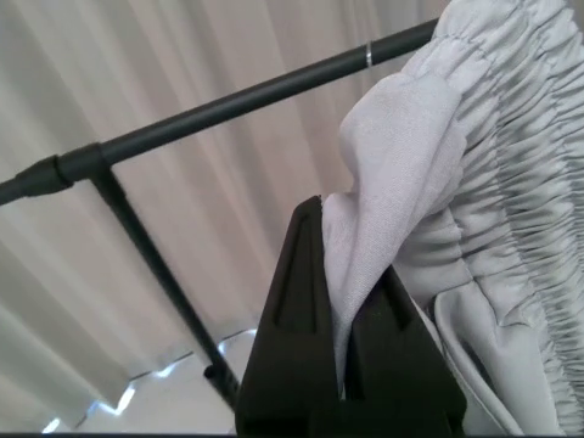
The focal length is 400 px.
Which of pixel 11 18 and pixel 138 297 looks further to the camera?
pixel 138 297

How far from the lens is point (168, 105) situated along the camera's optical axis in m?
1.026

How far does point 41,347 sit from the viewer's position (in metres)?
1.221

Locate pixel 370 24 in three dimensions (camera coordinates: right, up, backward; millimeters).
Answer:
(214, 530, -1074)

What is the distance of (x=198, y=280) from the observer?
1.371 meters

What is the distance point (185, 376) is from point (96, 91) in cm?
111.5

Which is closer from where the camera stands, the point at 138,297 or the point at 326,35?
the point at 326,35

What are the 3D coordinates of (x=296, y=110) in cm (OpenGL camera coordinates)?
(1.2, 31.9, -115.7)

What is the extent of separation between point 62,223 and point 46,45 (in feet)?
1.519

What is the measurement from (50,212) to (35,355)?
0.508 m

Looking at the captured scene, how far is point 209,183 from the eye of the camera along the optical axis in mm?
1199

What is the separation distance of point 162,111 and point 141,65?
0.120 meters

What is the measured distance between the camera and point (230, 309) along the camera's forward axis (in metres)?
1.484

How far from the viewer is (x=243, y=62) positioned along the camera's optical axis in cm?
103.0

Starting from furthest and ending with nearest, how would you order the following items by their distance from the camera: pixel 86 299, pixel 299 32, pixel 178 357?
pixel 178 357 → pixel 86 299 → pixel 299 32

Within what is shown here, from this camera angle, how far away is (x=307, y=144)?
1.227m

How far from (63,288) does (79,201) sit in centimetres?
31.3

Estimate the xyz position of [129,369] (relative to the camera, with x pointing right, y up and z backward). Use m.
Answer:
(-0.607, -0.562, -1.462)

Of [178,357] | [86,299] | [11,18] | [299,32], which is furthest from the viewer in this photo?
[178,357]

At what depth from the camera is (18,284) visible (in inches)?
44.38

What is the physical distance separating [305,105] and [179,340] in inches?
37.83

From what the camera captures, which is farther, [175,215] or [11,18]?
[175,215]

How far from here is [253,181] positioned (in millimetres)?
1241
